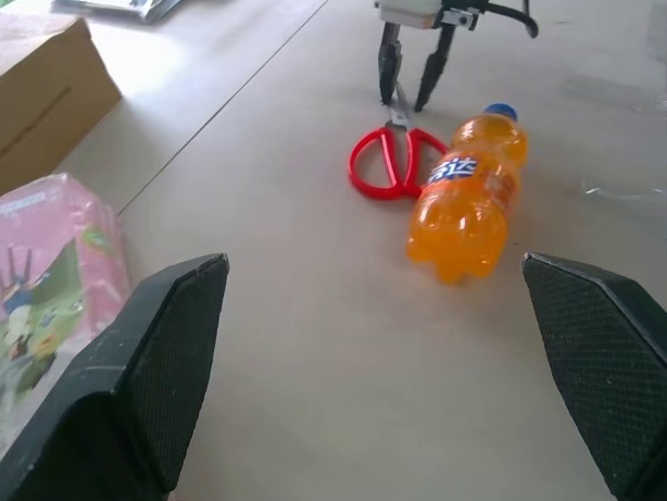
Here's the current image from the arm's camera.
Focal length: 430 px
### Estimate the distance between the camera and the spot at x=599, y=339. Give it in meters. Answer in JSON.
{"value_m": 0.072}

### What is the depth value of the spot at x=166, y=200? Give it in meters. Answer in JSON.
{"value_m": 0.343}

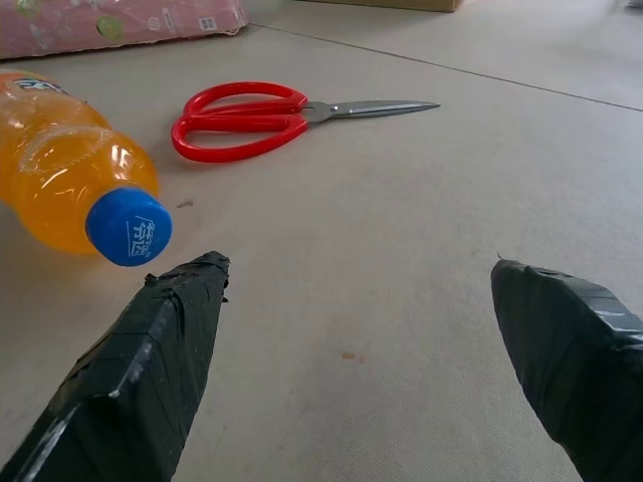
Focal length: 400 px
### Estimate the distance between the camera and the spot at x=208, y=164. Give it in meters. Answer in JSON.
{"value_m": 0.230}

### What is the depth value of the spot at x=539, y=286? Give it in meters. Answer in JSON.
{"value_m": 0.081}

